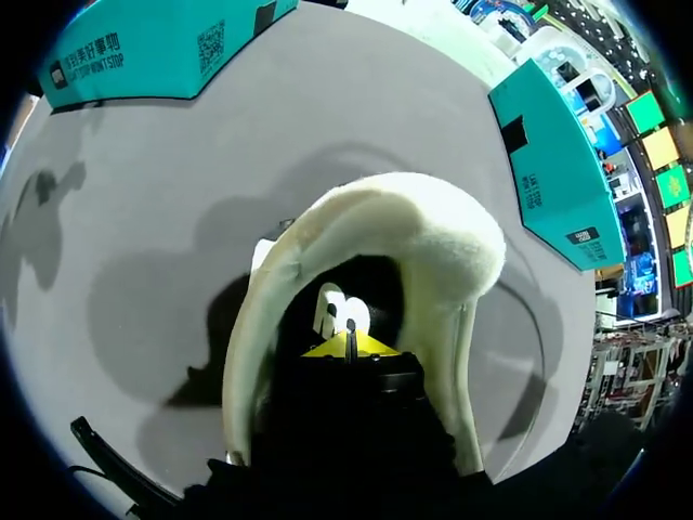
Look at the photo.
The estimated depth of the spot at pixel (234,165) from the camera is 14 cm.
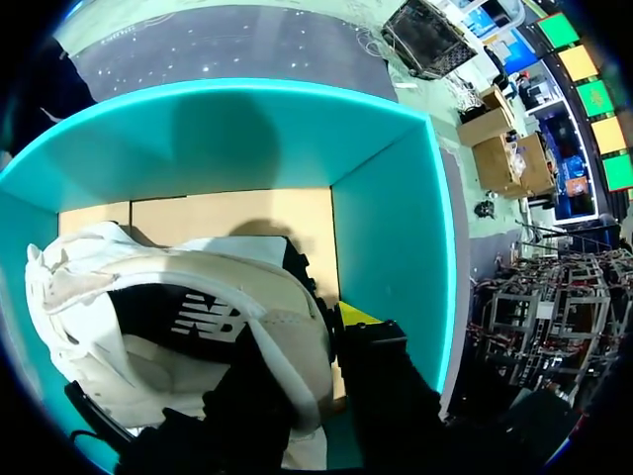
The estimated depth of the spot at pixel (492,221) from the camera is 171 cm.
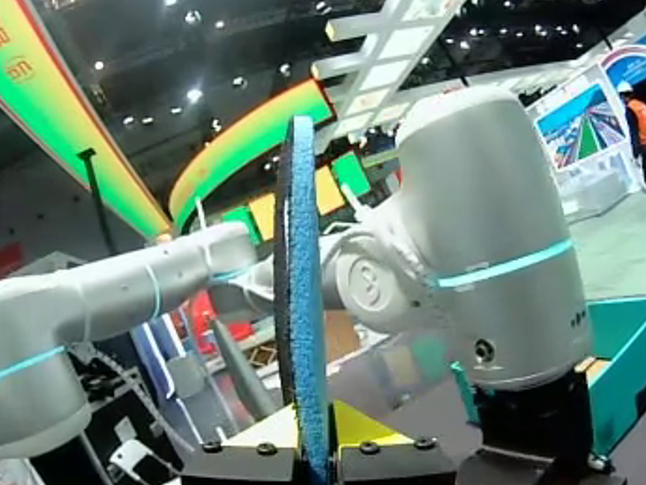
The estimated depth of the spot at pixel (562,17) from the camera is 762 cm.
